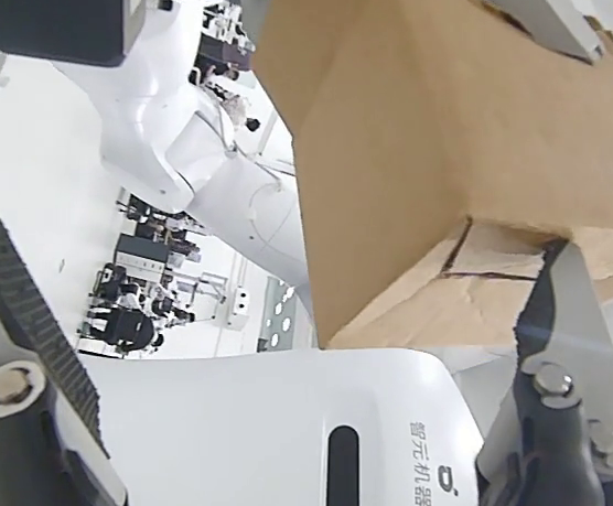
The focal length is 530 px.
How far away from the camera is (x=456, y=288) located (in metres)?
0.128

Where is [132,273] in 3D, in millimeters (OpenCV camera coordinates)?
(-2147, 260, 6564)

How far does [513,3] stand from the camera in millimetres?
145

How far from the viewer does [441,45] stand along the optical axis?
4.77 inches

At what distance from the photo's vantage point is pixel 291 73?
172mm

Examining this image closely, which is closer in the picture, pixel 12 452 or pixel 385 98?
pixel 12 452

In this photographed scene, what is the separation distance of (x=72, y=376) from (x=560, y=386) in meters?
0.086

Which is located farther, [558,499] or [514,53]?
[514,53]

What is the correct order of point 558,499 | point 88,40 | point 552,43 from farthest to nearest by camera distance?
point 552,43 → point 88,40 → point 558,499

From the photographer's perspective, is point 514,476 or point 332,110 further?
point 332,110

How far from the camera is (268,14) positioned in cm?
18.0

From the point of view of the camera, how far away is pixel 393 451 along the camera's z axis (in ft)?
1.308

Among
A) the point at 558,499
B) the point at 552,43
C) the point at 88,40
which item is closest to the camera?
the point at 558,499

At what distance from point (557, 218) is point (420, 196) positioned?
0.029 m

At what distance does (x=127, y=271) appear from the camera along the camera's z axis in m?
6.550

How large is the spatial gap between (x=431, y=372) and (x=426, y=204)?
39.7 cm

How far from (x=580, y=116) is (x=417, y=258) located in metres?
0.061

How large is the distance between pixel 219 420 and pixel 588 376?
0.365m

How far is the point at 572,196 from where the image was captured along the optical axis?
114mm

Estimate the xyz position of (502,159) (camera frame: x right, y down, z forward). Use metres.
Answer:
(0.042, -0.020, 0.110)

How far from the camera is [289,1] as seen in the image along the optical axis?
0.168 m

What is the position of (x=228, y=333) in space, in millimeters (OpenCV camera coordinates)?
(-1011, 1050, 6943)

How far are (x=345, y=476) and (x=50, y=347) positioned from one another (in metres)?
0.338
